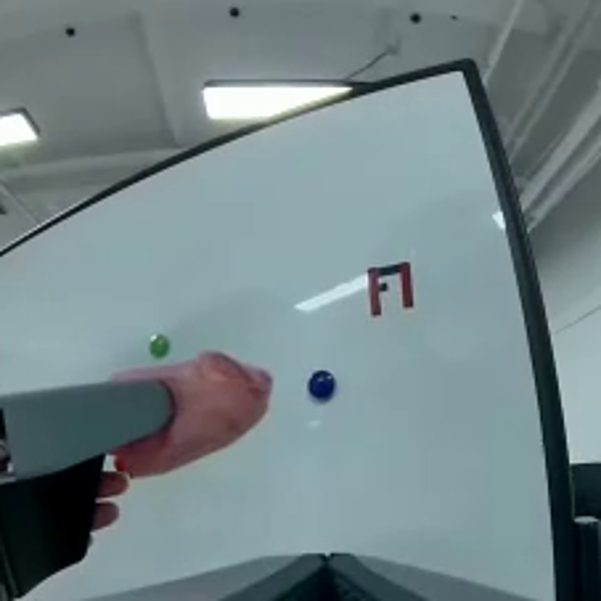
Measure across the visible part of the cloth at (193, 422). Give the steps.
Physical size ≈ 4.8 cm
Opposite edges: (179, 364), (203, 459)
Size in pixels = sqrt((203 - 179)^2 + (459 - 364)^2) = 98 px
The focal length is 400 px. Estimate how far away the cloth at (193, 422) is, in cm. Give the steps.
Distance from the camera = focal length * physical size / size in pixels = 400 * 4.8 / 98 = 19.6 cm
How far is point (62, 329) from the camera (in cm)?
63.8
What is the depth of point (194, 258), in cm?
54.7
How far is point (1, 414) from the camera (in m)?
0.13
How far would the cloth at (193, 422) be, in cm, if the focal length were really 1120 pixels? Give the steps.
Distance from the camera = focal length * physical size / size in pixels = 1120 * 4.8 / 98 = 54.9 cm
